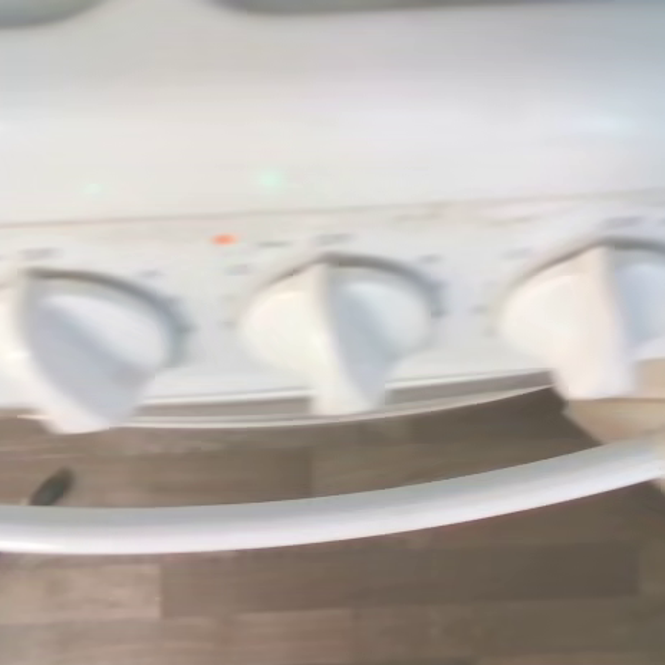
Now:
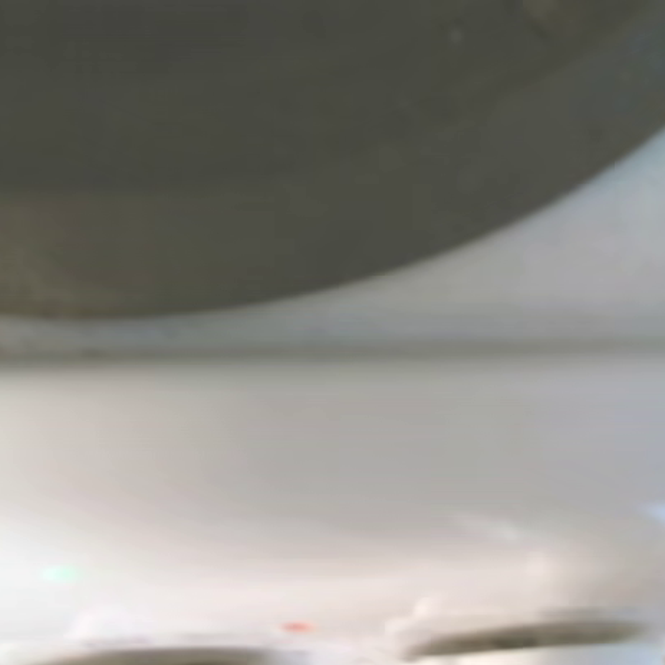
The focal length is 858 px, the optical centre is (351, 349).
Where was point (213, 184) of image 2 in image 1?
out of view
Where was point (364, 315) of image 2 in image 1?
out of view
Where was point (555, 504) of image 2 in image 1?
out of view
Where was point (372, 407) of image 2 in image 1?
out of view
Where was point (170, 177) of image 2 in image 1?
out of view
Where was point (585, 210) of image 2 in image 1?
out of view
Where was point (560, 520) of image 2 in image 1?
out of view
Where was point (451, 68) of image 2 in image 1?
out of view
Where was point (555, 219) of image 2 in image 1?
out of view
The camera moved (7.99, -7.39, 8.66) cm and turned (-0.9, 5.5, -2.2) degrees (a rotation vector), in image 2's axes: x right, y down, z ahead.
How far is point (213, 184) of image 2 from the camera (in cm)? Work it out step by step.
Same point in image 1: out of view, so can't triangulate
Depth ≈ 9.9 cm
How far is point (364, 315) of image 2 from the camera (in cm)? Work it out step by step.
Same point in image 1: out of view, so can't triangulate
Depth ≈ 10.7 cm
